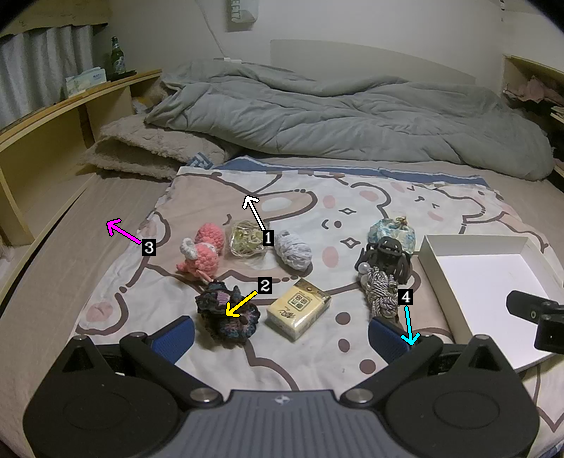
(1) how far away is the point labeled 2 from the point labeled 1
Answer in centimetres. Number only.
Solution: 35.0
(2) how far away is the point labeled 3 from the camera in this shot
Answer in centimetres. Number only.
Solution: 54.1
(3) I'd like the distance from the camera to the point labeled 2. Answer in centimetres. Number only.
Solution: 31.2
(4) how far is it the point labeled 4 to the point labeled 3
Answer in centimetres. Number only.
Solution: 66.4
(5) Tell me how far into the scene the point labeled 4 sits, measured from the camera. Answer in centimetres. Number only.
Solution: 9.4
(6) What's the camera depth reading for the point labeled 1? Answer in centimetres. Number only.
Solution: 59.5
